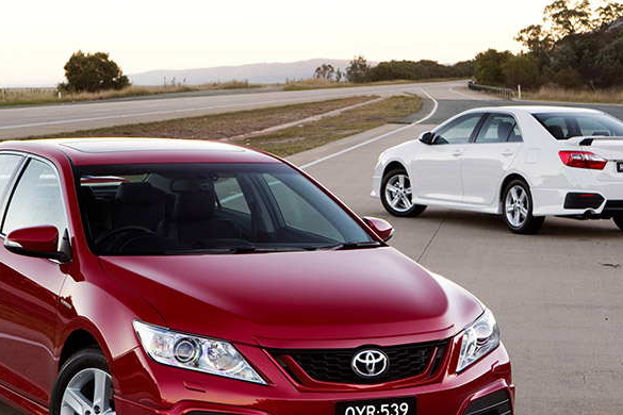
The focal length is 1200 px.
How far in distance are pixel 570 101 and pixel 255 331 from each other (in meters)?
62.5

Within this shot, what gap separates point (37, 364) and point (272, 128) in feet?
113

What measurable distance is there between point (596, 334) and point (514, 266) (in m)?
3.30

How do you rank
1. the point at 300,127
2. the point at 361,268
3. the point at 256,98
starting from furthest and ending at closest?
the point at 256,98 > the point at 300,127 > the point at 361,268

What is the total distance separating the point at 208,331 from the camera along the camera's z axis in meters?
4.75

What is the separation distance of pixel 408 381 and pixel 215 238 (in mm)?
1499

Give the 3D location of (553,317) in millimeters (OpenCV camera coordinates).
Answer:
(1863, 851, 9309)

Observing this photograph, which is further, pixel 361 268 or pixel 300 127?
pixel 300 127

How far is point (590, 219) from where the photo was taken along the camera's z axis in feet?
52.0

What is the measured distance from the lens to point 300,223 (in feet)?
21.2

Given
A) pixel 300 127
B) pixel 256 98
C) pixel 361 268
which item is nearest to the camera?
pixel 361 268

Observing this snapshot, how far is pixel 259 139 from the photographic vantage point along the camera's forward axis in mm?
33625

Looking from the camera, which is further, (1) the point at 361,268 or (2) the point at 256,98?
(2) the point at 256,98

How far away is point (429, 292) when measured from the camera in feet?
17.7

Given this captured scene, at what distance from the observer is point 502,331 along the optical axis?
8.64 meters

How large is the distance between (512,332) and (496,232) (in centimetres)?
623

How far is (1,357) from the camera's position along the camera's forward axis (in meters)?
5.87

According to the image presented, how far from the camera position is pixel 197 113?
4913cm

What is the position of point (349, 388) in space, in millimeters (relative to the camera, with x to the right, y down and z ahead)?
(151, 712, 4706)

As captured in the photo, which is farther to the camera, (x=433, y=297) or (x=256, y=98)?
(x=256, y=98)

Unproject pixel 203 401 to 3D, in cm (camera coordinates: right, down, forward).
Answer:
(-42, 76, 465)

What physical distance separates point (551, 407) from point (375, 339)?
7.42 ft

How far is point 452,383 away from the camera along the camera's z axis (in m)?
4.94
